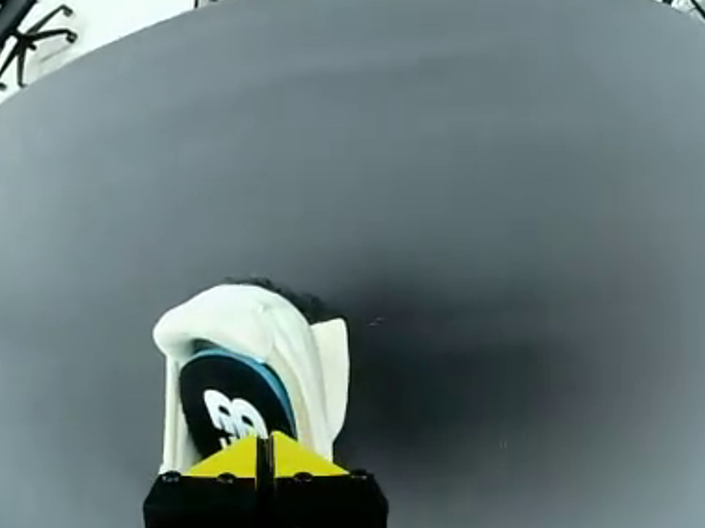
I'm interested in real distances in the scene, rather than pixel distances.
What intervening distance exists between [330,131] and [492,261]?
0.151m

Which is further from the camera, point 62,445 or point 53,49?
point 53,49

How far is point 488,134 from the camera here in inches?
10.92

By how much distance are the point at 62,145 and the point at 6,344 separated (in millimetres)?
225

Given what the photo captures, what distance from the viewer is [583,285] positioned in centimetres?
24.5

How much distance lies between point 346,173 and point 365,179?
14 mm

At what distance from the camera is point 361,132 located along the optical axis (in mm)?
287

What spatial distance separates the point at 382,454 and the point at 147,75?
0.401 metres

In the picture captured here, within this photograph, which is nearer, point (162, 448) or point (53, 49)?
point (162, 448)

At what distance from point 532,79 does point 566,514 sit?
0.334 metres

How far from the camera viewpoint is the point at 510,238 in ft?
0.845

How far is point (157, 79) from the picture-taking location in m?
0.326

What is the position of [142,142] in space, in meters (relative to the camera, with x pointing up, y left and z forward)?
(0.115, 0.186, 0.309)

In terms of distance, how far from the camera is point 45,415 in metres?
0.256

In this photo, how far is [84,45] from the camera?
1.474 metres

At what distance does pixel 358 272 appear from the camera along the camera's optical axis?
10.30 inches

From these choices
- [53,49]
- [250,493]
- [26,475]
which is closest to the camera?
[250,493]

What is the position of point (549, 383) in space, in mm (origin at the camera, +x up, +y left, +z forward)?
(-76, -136, 232)

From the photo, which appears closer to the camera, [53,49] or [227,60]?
[227,60]

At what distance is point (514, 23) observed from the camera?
0.996 feet

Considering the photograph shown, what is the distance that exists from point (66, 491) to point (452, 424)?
331 millimetres

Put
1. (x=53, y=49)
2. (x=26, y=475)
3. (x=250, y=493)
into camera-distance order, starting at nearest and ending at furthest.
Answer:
1. (x=250, y=493)
2. (x=26, y=475)
3. (x=53, y=49)

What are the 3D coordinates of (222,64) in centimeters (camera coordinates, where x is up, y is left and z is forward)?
(18.9, 11.2, 31.9)
